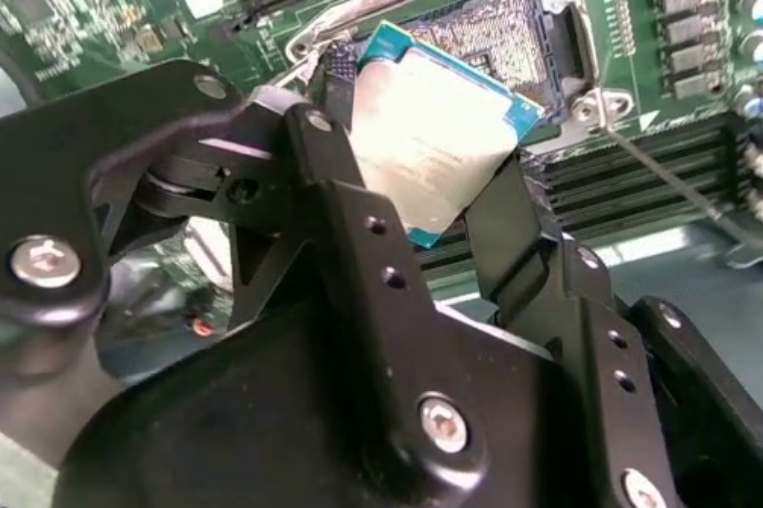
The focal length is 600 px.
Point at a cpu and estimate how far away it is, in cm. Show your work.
Position in the image: (434, 143)
Edges: (358, 58), (486, 183)
Span in pixels = sqrt((486 - 358)^2 + (183 - 58)^2) = 179 px
Real span: about 4.6 cm
Distance from the camera = focal length * real span / span in pixels = 600 * 4.6 / 179 = 15.4 cm
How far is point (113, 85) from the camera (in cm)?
9.0
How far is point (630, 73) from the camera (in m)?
0.20
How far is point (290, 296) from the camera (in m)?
0.09
